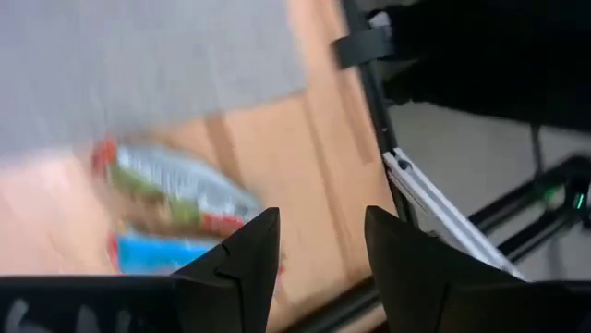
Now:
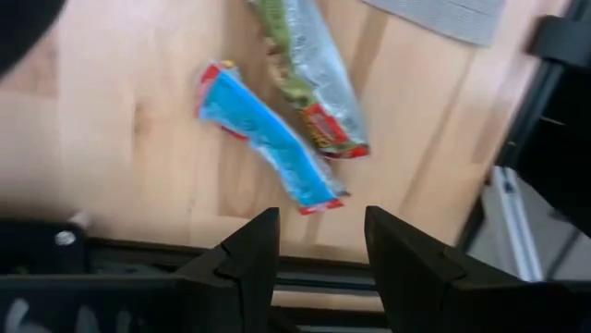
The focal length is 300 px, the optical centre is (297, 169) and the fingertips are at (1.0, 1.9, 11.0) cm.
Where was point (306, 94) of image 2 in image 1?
[194, 212]
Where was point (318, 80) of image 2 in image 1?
[197, 193]
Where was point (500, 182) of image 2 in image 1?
[396, 163]
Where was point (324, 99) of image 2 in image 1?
[210, 204]
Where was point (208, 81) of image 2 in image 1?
[115, 253]
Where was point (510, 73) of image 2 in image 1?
[341, 88]
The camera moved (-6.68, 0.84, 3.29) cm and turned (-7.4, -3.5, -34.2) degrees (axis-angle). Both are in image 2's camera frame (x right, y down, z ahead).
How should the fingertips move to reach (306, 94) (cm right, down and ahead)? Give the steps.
In image 1: (194, 212)
Lens distortion: small
Without the rotation = (194, 212) rotated by (7.4, 3.5, 34.2) degrees = (218, 116)
Parallax in x = 218 − 306 = -88 px
Pixels from centre = 218 − 297 = -79 px
Depth = (focal length × move right − pixels from centre × move ahead) ÷ parallax = (300 × (-6.68) − (-79) × 3.29) ÷ (-88) = (-2004 − (-259.91)) ÷ (-88) = -1744.09 ÷ (-88) = 19.8 cm
Right of the camera = (x − centre x) × depth ÷ focal length = (306 − 297) × 19.8 ÷ 300 = 0.6 cm
Down from the camera = (y − centre y) × depth ÷ focal length = (94 − 169) × 19.8 ÷ 300 = -5.0 cm
Offset = (right, down, depth) − fingertips = (0.6, -5.0, 19.8) − (1.0, 1.9, 11.0) = (-0.4, -6.9, 8.8) cm
Between the fingers? no
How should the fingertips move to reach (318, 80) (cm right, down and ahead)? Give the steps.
In image 1: (197, 193)
Lens distortion: small
Without the rotation = (197, 193) rotated by (7.4, 3.5, 34.2) degrees = (230, 102)
Parallax in x = 230 − 318 = -88 px
Pixels from centre = 230 − 297 = -67 px
Depth = (focal length × move right − pixels from centre × move ahead) ÷ parallax = (300 × (-6.68) − (-67) × 3.29) ÷ (-88) = (-2004 − (-220.43)) ÷ (-88) = -1783.57 ÷ (-88) = 20.3 cm
Right of the camera = (x − centre x) × depth ÷ focal length = (318 − 297) × 20.3 ÷ 300 = 1.4 cm
Down from the camera = (y − centre y) × depth ÷ focal length = (80 − 169) × 20.3 ÷ 300 = -6.0 cm
Offset = (right, down, depth) − fingertips = (1.4, -6.0, 20.3) − (1.0, 1.9, 11.0) = (0.4, -7.9, 9.3) cm
Between the fingers? no
